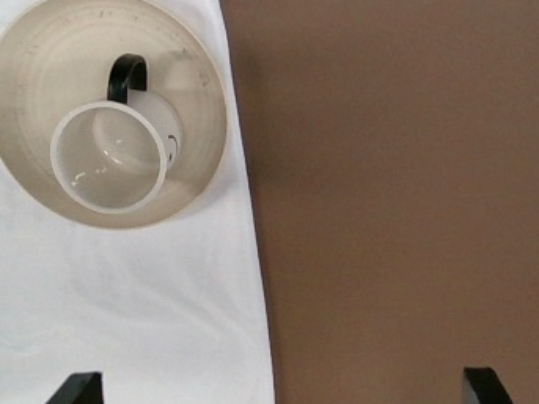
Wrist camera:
I need the width of the gray plate @ (30, 69). Use centimeters. Just the number.
Answer: 22.6
please estimate depth for the gray plate @ (30, 69)
Use centimeters. Just the number.
Answer: 56.2
Please determine how far apart the mug @ (109, 159) and the gray plate @ (30, 69) are. Use centimeters. Just the number.
Answer: 10.9
